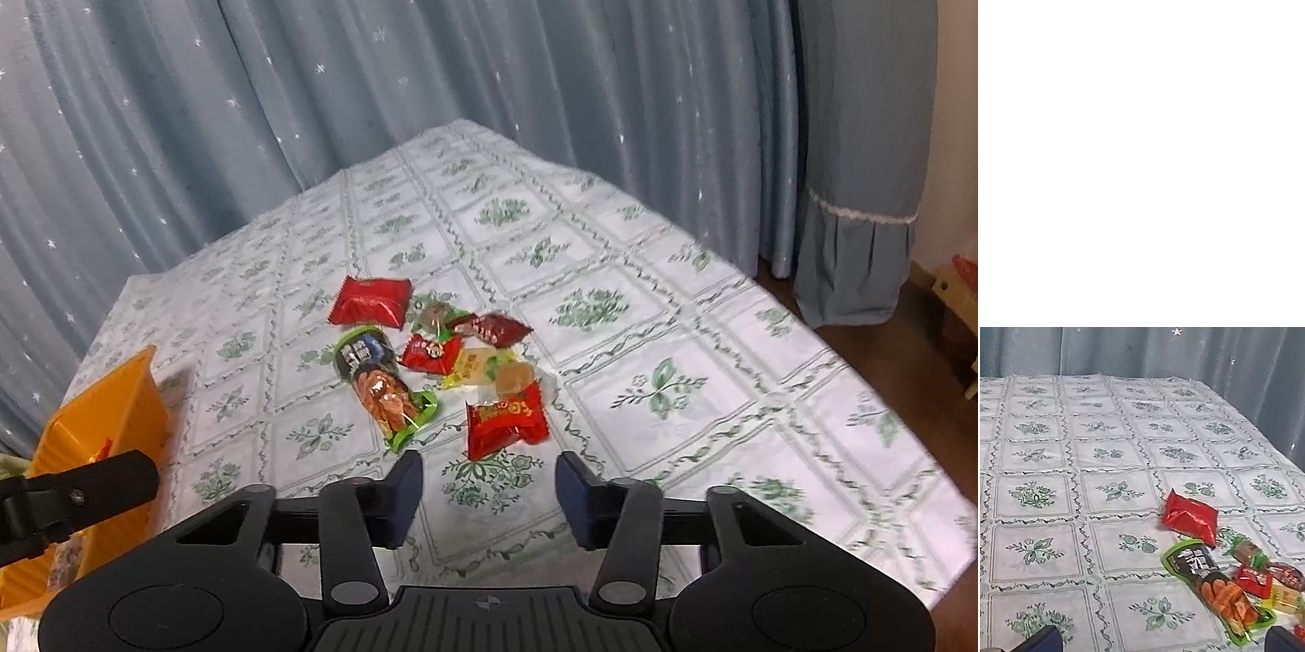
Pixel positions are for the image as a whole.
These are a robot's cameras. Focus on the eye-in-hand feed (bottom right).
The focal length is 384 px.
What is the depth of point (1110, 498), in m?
0.432
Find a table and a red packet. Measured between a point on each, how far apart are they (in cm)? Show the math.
Table: at (1092, 460), depth ~ 48.7 cm
Red packet: at (1190, 517), depth ~ 39.2 cm
Difference in the image plane ~ 14.5 cm
Depth difference = 48.7 - 39.2 = 9.5 cm
Straight-line distance = sqrt(difference in the image plane**2 + depth difference**2) = sqrt(14.5**2 + 9.5**2) = 17.3 cm
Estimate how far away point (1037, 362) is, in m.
0.728
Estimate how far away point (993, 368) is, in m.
0.753
